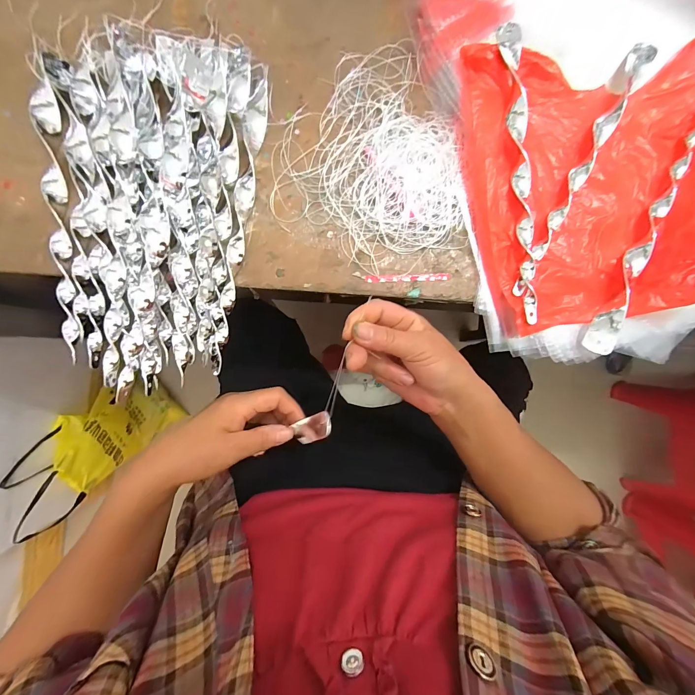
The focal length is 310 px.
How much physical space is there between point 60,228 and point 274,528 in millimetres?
330

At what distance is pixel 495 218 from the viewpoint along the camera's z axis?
30.4 centimetres

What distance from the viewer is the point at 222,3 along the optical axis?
1.036ft

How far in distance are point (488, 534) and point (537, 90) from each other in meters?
0.417

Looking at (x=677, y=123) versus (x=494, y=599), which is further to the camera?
(x=677, y=123)

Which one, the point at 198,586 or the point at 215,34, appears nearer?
the point at 198,586

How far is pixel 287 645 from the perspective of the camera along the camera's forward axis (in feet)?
0.566

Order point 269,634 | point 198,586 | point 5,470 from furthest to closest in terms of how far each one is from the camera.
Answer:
1. point 5,470
2. point 198,586
3. point 269,634

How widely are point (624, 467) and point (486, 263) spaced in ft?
4.625

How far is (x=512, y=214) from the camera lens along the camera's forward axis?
0.308m

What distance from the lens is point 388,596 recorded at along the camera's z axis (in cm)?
19.8

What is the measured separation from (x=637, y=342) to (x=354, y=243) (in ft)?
0.974

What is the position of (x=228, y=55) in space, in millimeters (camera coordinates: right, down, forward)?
(-114, -279, 299)

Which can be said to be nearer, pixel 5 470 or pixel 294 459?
pixel 294 459

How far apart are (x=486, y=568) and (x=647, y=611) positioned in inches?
3.39

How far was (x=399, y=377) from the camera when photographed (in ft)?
0.876

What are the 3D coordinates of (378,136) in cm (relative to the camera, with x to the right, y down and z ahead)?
(3.1, -21.0, 31.1)

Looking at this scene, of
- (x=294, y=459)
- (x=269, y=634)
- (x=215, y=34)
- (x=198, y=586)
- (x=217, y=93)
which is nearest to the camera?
(x=269, y=634)

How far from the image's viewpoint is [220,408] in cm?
26.3

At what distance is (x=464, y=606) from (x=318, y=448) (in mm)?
284

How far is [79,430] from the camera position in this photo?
2.476 ft

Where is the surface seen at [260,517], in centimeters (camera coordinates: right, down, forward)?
(-7.3, 14.1, 26.1)

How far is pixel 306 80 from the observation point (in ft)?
1.040
